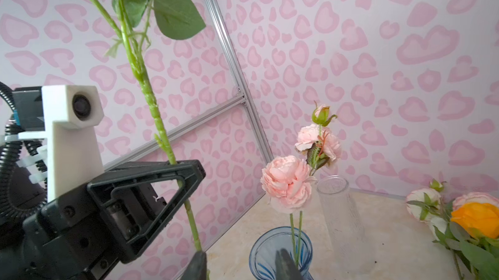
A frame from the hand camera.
**Sweeping sideways from the photo's centre, which direction gets you to the edge without ever passing the vase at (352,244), right or left?**
left

**In a depth map from this camera where larger values mean farther, would the vase have a larger value than the pale pink flower at (285,179)?**
yes

**With +z pointing forward from the camera, does the pale pink flower at (285,179) have the greater z coordinate compared with the vase?**
no

**Were the pale pink flower at (285,179) moved across to the gripper's other side, would it appear left of the gripper in the image?**
yes

